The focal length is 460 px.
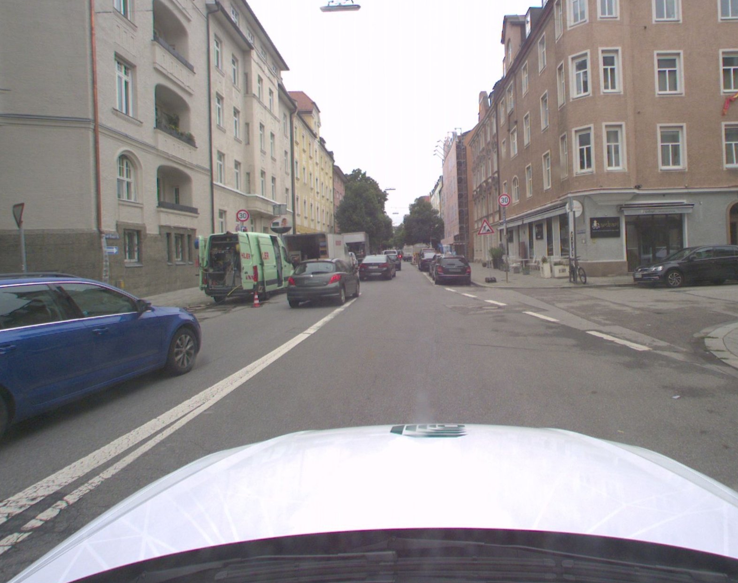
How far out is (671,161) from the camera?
1892 cm

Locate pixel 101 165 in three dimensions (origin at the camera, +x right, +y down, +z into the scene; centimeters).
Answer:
(-983, -470, 1794)

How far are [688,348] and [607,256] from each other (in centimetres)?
1432

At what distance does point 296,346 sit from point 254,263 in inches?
372

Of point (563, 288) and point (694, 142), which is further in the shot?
point (694, 142)

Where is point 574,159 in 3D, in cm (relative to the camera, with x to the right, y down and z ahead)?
(951, -595, 1954)

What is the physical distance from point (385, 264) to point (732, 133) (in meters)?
18.3

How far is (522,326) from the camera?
898cm

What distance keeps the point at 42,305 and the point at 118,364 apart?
1.02m

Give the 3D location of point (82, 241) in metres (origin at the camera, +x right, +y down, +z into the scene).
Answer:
(-9.99, -1.84, 17.37)

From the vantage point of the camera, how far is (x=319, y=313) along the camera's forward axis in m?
12.6

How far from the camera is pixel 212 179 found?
89.7 ft

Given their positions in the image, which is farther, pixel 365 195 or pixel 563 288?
pixel 365 195

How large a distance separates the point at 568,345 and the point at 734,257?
39.6 ft

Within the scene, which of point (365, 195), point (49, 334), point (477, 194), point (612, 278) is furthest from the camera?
point (365, 195)

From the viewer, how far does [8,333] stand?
4440 millimetres

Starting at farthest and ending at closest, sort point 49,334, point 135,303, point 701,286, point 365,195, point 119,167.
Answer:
1. point 365,195
2. point 119,167
3. point 701,286
4. point 135,303
5. point 49,334

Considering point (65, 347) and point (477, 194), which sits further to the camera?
point (477, 194)

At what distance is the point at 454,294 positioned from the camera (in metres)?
16.4

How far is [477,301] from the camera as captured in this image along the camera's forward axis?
13714 mm

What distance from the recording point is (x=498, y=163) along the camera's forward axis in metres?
36.8

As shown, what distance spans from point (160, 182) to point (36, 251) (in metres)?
8.79

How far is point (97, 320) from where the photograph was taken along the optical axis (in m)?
5.23
